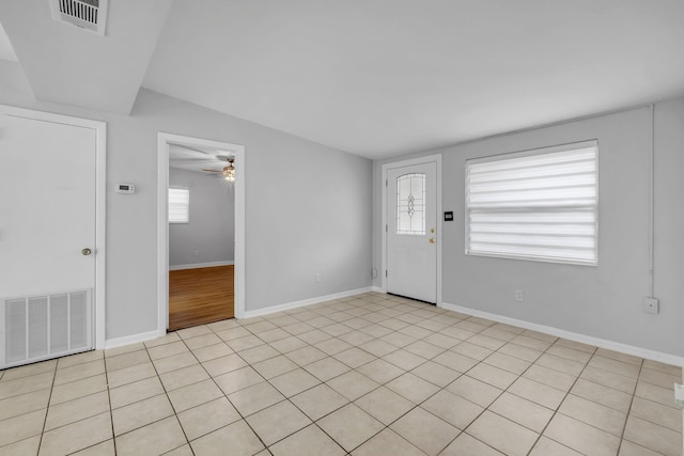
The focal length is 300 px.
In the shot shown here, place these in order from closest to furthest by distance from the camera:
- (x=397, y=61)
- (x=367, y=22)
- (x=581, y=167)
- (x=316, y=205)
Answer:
(x=367, y=22) < (x=397, y=61) < (x=581, y=167) < (x=316, y=205)

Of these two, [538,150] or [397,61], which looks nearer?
[397,61]

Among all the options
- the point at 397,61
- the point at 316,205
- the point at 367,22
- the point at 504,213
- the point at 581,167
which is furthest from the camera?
the point at 316,205

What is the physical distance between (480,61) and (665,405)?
9.10ft

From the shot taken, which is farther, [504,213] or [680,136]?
[504,213]

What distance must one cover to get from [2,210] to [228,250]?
626 centimetres

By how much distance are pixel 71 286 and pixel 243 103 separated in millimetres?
2501

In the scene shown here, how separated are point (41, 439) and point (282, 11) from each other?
117 inches

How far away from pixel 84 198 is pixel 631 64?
4.72 m

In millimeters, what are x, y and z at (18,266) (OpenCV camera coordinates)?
(-2792, 332, 2627)

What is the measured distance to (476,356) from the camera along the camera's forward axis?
2.86 meters

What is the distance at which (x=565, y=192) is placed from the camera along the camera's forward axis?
129 inches

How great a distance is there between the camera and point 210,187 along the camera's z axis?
331 inches

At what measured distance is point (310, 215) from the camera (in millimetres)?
4590

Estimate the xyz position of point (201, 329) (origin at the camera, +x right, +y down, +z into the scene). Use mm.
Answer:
(-1636, 1182, 3541)

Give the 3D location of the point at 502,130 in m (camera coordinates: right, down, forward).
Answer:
(1.92, -1.16, 3.63)

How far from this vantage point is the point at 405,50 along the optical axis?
231 cm

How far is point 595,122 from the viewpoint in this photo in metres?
3.07

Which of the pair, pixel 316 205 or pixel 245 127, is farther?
pixel 316 205

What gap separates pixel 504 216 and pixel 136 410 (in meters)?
4.05

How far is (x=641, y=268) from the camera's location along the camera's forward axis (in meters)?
2.85

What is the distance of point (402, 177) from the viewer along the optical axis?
5.00m

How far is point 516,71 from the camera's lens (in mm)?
2420
